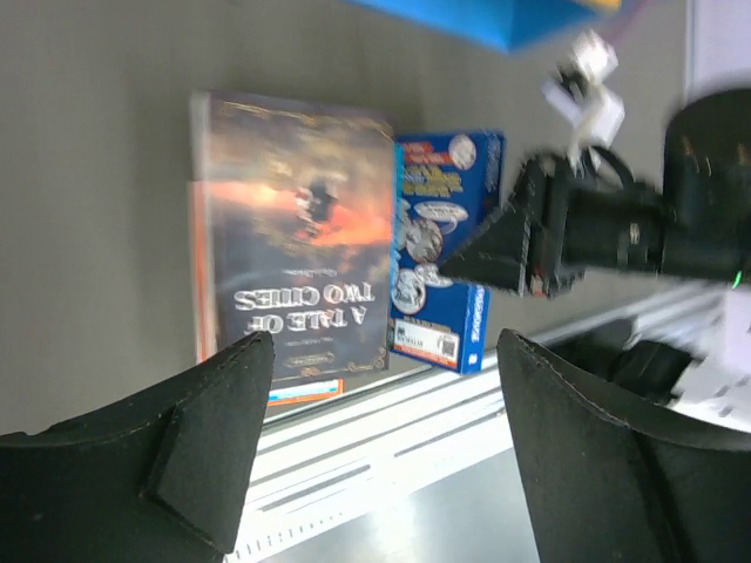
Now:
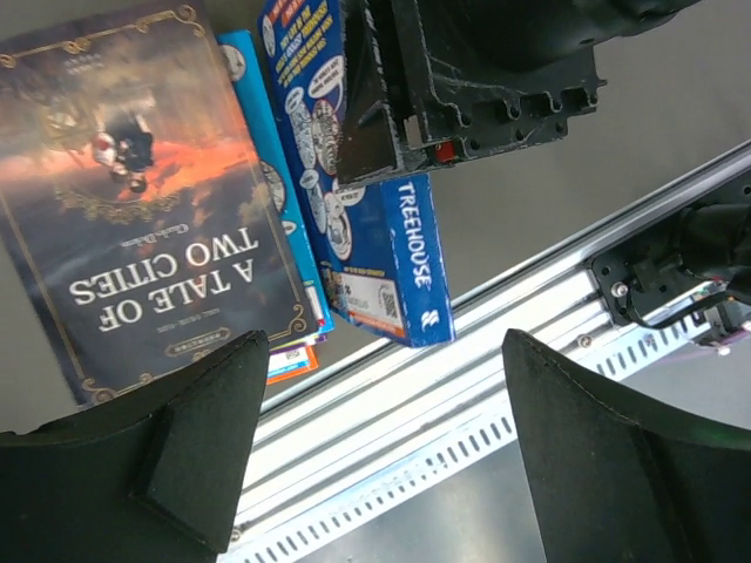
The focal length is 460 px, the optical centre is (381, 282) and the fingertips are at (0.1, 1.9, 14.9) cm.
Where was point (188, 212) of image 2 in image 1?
[338, 262]
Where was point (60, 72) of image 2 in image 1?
[294, 134]
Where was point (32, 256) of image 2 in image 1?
[225, 262]
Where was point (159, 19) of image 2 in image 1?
[368, 126]
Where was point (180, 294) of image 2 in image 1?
[313, 321]
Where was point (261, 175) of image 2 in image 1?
[391, 251]
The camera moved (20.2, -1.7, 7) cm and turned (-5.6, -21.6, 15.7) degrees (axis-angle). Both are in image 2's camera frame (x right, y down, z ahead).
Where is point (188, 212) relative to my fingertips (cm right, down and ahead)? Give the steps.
Same point in image 1: (338, 262)
Lens distortion: small
With the camera's turn undone = (338, 262) rotated by (5.6, 21.6, -15.7) degrees = (503, 204)
Shift in x = 503 - 188 = 315 px
Pixels from centre = 503 - 381 = 122 px
Depth = (focal length * move right - pixels from centre * move ahead) / shift = (460 * 20.2 - 122 * 7) / 315 = (9292 - 854) / 315 = 8438 / 315 = 26.8 cm
Right of the camera = (x - centre x) * depth / focal length = (188 - 381) * 26.8 / 460 = -11.2 cm
Down from the camera = (y - centre y) * depth / focal length = (212 - 282) * 26.8 / 460 = -4.1 cm
From the fingertips = (right, down, depth) - fingertips = (-11.2, -4.1, 26.8) - (0.1, 1.9, 14.9) = (-11.3, -6.0, 11.9) cm
Between the fingers? no
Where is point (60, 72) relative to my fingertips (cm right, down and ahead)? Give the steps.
Same point in image 1: (294, 134)
Lens distortion: small
With the camera's turn undone = (294, 134) rotated by (5.6, 21.6, -15.7) degrees = (423, 92)
Shift in x = 423 - 60 = 363 px
Pixels from centre = 423 - 381 = 42 px
Depth = (focal length * move right - pixels from centre * move ahead) / shift = (460 * 20.2 - 42 * 7) / 363 = (9292 - 294) / 363 = 8998 / 363 = 24.8 cm
Right of the camera ≈ -17.6 cm
Down from the camera ≈ -11.5 cm
From the fingertips = (right, down, depth) - fingertips = (-17.6, -11.5, 24.8) - (0.1, 1.9, 14.9) = (-17.7, -13.4, 9.9) cm
Between the fingers? no
